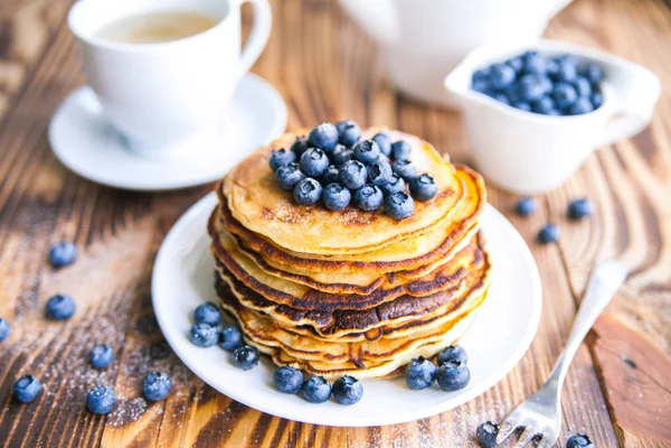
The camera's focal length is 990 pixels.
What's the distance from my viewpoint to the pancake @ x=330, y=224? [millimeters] Around 446 mm.
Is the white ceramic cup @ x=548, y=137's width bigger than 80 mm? Yes.
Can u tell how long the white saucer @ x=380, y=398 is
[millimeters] Around 176 mm.
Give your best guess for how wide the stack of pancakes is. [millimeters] Around 123 mm.
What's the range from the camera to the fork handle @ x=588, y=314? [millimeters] Around 499 mm.
